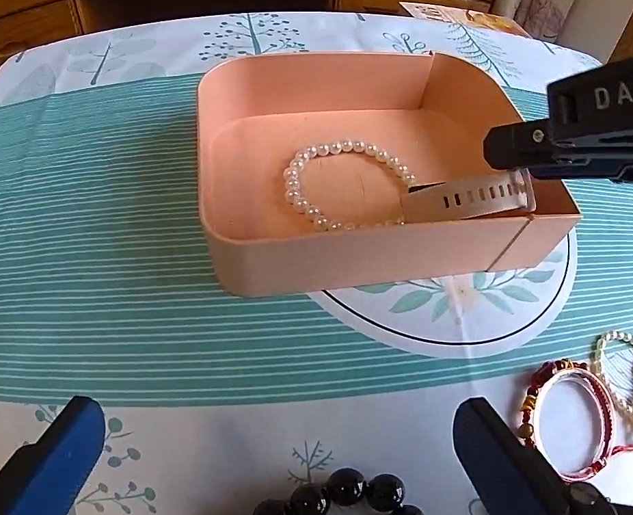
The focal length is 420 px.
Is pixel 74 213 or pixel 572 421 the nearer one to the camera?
pixel 572 421

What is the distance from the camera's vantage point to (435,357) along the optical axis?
0.185 m

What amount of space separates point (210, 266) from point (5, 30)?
847mm

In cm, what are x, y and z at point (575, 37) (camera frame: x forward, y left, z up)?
(68.0, -56.1, 47.0)

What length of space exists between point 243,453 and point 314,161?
160 millimetres

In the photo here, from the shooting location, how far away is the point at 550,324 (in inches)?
7.91

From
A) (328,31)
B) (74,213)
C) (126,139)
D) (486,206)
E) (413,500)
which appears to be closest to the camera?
(413,500)

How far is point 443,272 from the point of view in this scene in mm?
205

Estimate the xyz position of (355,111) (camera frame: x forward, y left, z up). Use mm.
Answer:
(266, -27, 96)

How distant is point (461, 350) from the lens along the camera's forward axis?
18.8 centimetres

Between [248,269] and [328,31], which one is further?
[328,31]

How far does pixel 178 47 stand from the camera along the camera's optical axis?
11.76 inches

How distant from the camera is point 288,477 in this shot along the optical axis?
151mm

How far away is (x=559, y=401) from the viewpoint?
0.584 feet

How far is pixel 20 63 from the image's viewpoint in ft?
0.946

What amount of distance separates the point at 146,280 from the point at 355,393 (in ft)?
0.364

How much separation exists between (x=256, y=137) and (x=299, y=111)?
3.6 cm
